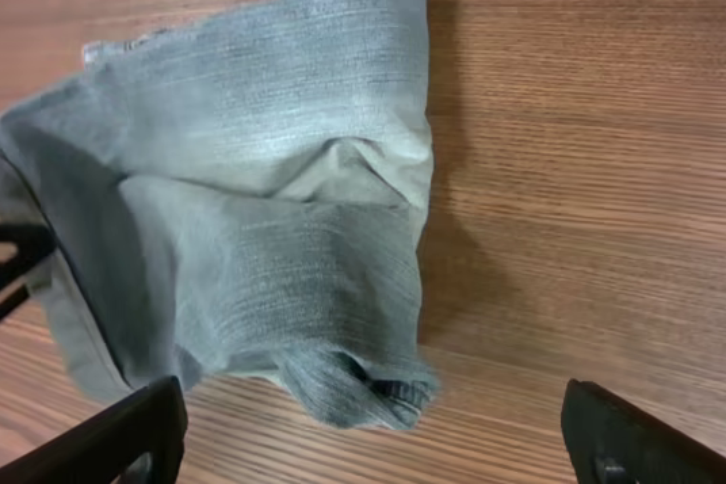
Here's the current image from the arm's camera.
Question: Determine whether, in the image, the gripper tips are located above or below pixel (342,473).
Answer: Above.

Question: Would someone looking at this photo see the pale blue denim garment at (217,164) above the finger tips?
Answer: Yes.

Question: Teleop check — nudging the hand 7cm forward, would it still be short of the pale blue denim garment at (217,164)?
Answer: Yes.

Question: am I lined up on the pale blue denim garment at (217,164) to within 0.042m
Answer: No.

